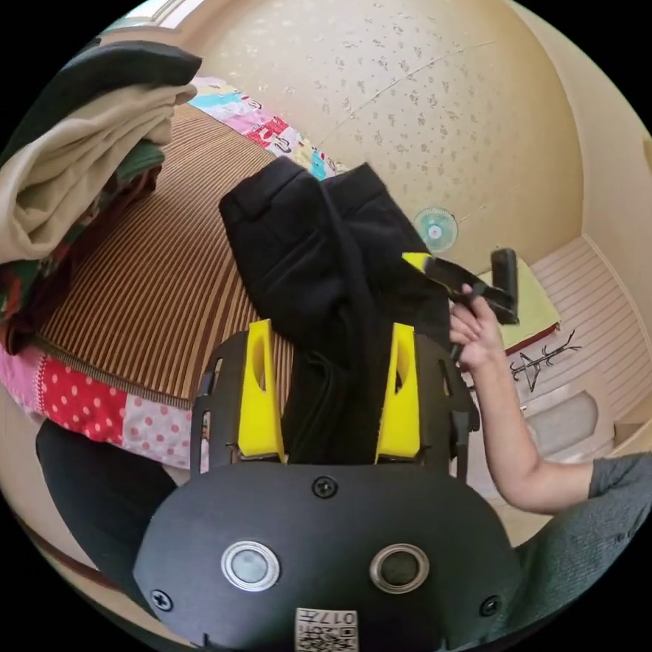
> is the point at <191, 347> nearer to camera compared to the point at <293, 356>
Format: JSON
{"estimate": true}
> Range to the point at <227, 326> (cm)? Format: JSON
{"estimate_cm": 27.2}
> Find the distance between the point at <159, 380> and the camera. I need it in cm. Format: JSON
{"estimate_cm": 17.9}
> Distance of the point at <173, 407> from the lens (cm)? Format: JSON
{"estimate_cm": 18.1}
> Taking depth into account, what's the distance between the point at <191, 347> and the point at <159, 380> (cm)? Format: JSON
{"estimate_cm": 5.7}
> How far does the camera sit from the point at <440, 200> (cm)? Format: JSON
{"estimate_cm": 134.8}
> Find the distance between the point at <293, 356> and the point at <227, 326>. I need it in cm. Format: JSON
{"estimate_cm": 11.1}
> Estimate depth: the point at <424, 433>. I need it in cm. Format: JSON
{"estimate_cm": 6.3}
